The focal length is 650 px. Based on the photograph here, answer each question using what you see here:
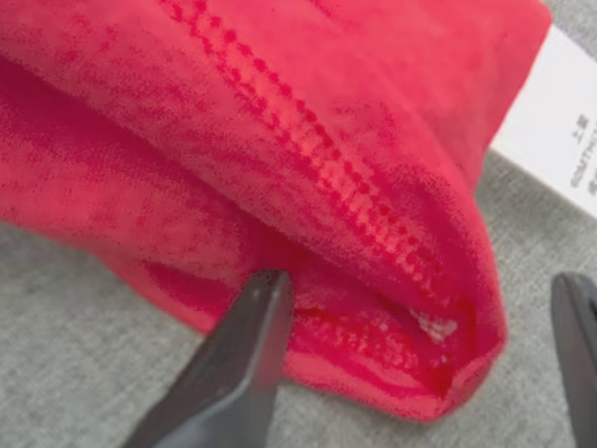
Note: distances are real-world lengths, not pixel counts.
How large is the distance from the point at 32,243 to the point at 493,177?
0.088 meters

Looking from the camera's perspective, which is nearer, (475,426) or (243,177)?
(243,177)

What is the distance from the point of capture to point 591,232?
13.4 centimetres

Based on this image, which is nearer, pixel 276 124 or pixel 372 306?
pixel 276 124

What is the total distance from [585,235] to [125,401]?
0.321 ft

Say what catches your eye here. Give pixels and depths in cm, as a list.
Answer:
- garment (85,4): 7.2 cm

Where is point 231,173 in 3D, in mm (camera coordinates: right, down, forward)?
(-8, -6, 82)

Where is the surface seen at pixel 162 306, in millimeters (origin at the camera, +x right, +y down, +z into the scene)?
(-21, 13, 105)

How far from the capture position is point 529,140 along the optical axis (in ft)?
0.375

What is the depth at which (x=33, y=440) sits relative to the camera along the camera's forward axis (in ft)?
0.303

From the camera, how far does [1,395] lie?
94mm

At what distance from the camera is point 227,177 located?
8.3cm

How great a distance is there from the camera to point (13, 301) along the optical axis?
0.102 meters

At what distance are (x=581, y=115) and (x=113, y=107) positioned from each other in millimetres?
85

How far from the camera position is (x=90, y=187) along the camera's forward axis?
0.289 feet

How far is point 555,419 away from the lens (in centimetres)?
11.1
